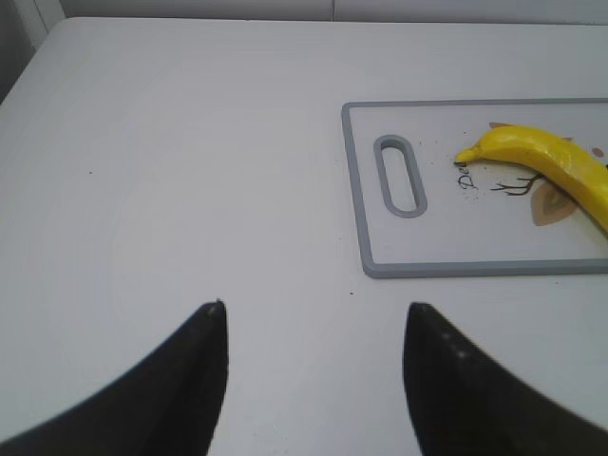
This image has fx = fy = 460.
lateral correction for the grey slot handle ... right
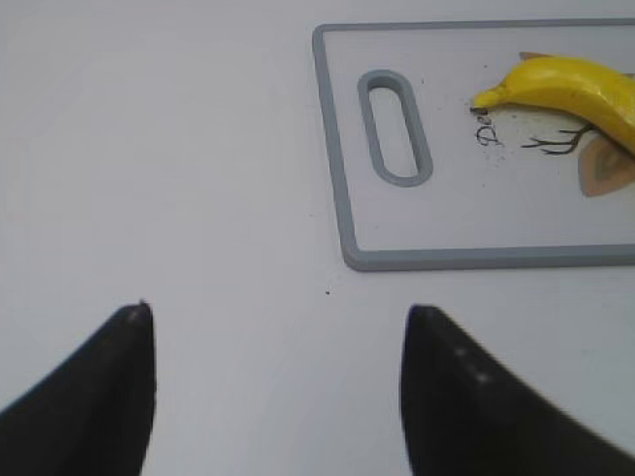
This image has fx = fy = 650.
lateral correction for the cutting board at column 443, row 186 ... right
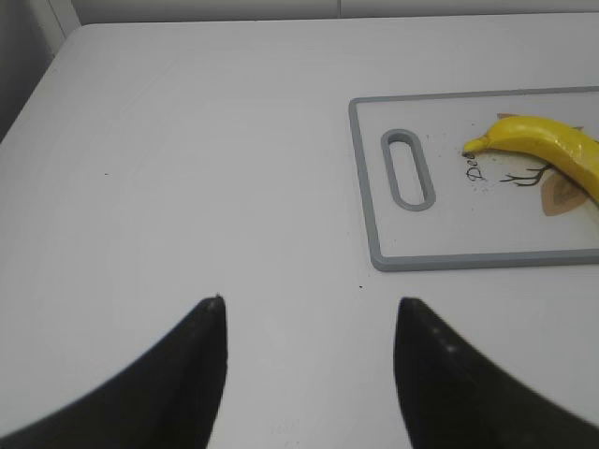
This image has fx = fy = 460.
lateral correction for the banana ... right
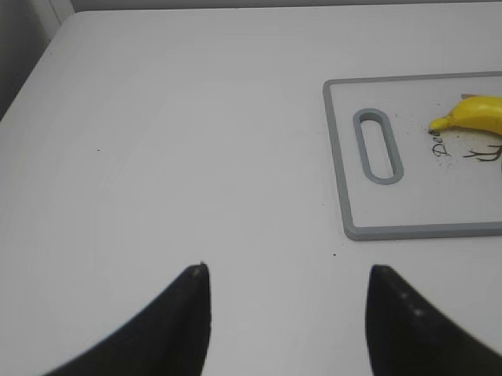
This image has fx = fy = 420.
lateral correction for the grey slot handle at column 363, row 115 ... right
